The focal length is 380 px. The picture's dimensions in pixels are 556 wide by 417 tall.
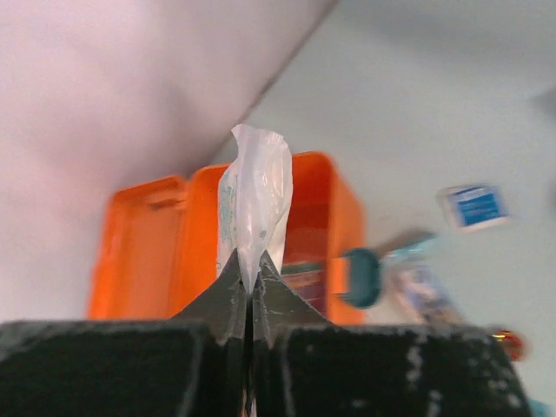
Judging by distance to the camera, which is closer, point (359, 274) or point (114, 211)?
point (359, 274)

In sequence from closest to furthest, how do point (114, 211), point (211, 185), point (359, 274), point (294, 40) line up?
point (359, 274), point (211, 185), point (114, 211), point (294, 40)

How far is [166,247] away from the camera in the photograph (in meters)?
0.42

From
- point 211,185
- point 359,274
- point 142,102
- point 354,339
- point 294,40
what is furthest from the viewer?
point 294,40

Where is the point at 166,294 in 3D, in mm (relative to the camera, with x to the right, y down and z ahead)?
(-121, 92, 396)

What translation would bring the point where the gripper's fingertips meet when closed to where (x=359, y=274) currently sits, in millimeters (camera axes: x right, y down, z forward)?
(73, 32, 146)

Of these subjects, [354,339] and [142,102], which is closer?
[354,339]

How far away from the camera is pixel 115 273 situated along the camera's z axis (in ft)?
1.48

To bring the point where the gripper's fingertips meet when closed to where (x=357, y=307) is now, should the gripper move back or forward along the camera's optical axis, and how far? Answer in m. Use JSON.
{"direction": "forward", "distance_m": 0.142}

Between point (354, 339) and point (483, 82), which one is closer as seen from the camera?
point (354, 339)

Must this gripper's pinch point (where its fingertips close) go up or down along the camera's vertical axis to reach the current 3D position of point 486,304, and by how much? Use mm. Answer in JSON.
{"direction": "down", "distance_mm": 69}

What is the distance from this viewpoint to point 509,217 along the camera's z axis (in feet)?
1.20

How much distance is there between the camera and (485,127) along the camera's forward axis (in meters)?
0.40

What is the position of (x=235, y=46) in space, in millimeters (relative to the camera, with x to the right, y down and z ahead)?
(-54, -204, 468)

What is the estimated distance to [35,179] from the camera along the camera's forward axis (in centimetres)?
38.9

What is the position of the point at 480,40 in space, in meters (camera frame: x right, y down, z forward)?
(0.225, -0.188, 0.428)

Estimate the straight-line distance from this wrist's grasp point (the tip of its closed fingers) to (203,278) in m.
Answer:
0.25

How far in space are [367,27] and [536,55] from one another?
19.4 centimetres

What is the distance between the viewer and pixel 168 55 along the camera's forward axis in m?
0.41

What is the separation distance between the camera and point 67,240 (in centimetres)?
46.3

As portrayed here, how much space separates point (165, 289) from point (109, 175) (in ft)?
0.54

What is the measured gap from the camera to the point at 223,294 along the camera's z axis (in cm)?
9.4

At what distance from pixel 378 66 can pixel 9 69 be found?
15.69 inches

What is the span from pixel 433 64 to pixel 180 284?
374 millimetres

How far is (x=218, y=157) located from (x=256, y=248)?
435 mm

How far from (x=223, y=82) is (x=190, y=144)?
0.10 metres

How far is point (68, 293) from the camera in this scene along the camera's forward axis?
1.700ft
